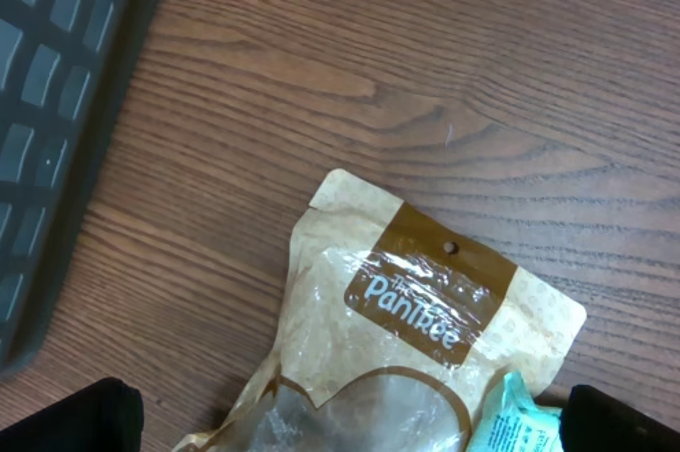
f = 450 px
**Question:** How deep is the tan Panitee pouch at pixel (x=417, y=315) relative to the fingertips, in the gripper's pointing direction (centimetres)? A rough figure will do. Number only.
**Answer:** 11

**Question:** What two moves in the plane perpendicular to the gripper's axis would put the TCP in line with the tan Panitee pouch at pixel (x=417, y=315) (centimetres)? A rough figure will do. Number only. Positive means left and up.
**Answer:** -4, -6

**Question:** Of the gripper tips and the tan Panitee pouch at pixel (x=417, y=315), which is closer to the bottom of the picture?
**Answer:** the gripper tips

